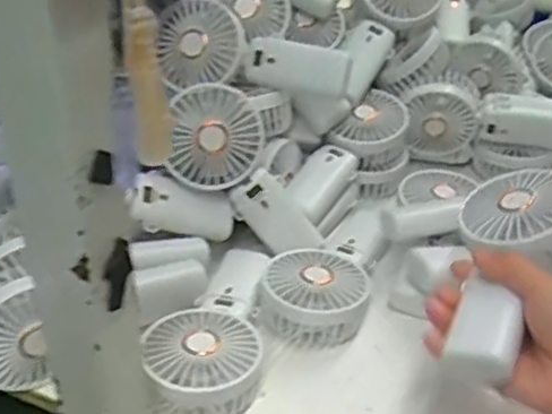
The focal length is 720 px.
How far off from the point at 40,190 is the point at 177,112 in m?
0.262

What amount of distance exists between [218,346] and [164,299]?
0.273ft

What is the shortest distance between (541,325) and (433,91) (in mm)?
359

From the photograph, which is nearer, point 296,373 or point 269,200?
point 296,373

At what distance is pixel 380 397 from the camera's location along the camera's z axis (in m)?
0.533

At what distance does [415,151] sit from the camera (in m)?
0.777

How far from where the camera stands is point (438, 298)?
473mm

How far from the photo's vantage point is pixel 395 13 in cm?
72.2

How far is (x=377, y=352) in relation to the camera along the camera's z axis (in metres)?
0.566

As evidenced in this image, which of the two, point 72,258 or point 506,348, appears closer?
point 72,258

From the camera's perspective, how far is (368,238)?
0.659 meters

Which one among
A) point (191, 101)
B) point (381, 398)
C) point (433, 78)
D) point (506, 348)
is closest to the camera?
point (506, 348)

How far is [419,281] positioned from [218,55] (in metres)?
0.262

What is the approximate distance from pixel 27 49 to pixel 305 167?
0.412 meters

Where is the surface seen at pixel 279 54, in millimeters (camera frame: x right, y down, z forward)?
(3, -133, 632)

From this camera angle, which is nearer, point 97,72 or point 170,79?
point 97,72

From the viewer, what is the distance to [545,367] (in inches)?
16.95

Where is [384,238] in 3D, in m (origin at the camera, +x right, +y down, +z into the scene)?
(0.096, 0.028, 0.639)

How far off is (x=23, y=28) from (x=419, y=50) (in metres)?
0.502

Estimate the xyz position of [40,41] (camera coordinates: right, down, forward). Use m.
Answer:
(-0.095, -0.067, 0.295)

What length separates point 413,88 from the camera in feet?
2.431

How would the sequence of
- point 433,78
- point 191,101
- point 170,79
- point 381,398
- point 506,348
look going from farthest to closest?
1. point 433,78
2. point 170,79
3. point 191,101
4. point 381,398
5. point 506,348

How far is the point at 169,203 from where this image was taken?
0.597 metres
